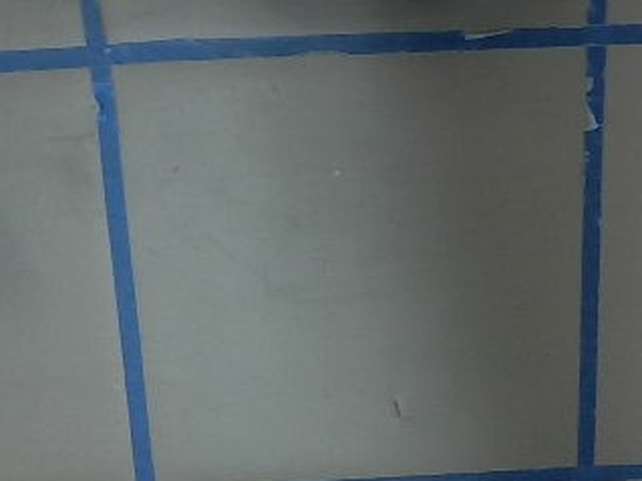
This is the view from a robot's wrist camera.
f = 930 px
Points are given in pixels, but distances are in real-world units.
d(the point at (x=109, y=89), the point at (x=214, y=155)):
59 mm
true distance the point at (x=542, y=343) to the point at (x=405, y=172):
120 mm
the point at (x=405, y=172) distance to camera:
469 mm
camera depth of the point at (x=314, y=314):
490 mm
the point at (x=109, y=89) z-depth:
457 mm
camera range to the point at (x=542, y=343):
494 mm
